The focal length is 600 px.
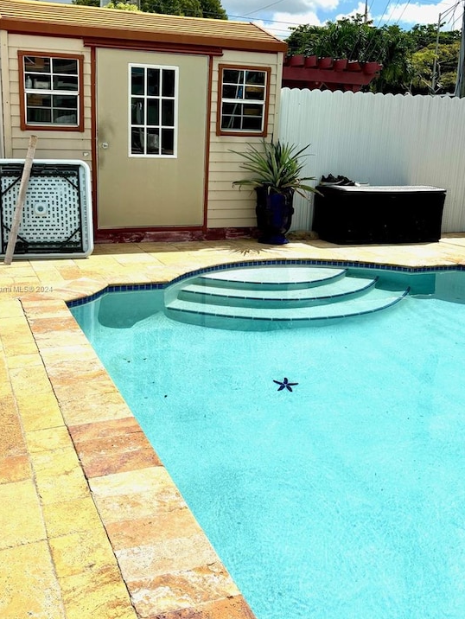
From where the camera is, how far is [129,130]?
22.8 feet

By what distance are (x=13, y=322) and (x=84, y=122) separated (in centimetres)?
333

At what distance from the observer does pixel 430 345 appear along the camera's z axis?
16.8ft

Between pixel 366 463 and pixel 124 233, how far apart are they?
4778 mm

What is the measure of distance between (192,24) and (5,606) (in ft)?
23.4

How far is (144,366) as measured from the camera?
14.2 ft

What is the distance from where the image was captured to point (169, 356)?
4.54 metres

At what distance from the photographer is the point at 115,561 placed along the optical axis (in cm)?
192

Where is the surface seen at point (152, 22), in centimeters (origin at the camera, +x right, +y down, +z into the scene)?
(-96, -344, 707)

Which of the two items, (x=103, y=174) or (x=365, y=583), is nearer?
(x=365, y=583)

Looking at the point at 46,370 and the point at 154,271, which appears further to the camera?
the point at 154,271

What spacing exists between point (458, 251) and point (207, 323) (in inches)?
160

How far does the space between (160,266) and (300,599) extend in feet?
13.9

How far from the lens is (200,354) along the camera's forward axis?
4.64 metres

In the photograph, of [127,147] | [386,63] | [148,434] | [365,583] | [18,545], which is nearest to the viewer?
[18,545]

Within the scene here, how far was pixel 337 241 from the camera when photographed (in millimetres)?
7933

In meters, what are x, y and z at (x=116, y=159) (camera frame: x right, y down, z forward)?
(-1.37, -1.77, 6.98)

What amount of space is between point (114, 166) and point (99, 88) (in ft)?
2.88

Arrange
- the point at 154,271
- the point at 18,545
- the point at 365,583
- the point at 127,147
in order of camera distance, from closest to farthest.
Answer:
the point at 18,545
the point at 365,583
the point at 154,271
the point at 127,147

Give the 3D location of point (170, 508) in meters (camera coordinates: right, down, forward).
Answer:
(-0.23, 0.73, 2.22)

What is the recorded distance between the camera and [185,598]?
5.81ft

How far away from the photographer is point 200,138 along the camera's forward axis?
24.1 feet

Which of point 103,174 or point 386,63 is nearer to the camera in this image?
point 103,174
